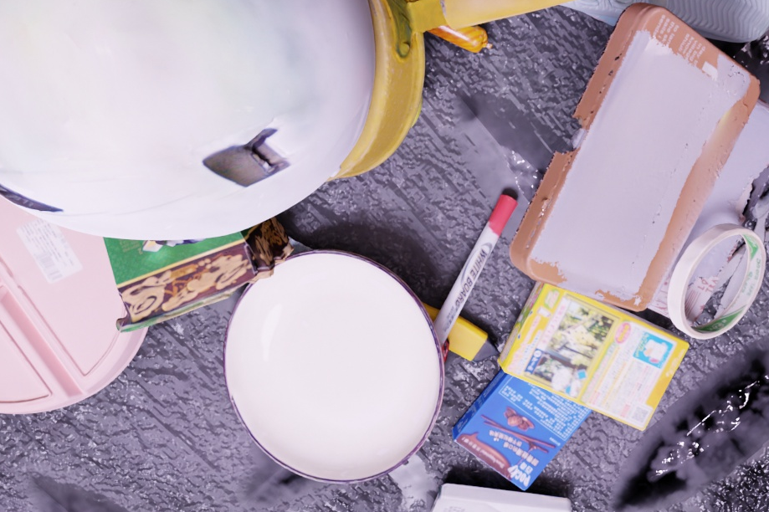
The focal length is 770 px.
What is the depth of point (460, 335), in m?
0.648
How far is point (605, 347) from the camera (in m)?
0.635
